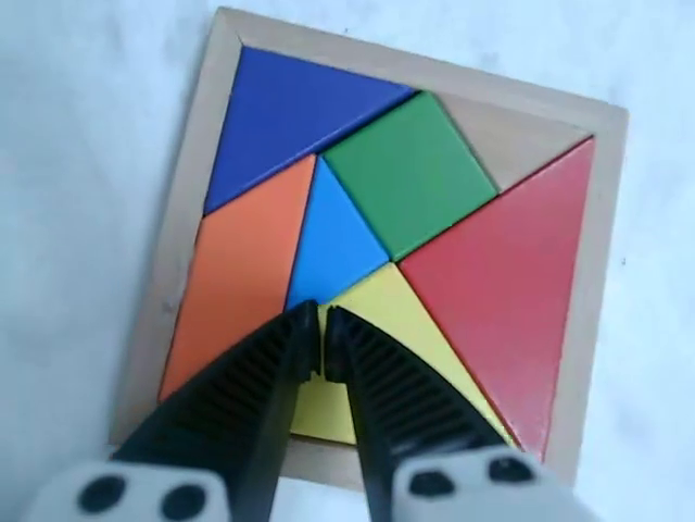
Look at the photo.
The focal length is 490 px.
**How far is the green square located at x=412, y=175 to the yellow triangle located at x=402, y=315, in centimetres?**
4.0 cm

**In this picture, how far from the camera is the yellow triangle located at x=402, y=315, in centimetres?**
13.7 cm

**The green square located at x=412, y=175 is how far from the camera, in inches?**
5.5 in

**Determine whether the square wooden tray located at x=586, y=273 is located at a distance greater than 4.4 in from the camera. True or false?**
true

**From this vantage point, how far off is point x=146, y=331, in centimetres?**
13.1 cm

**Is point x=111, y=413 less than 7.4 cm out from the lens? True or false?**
false

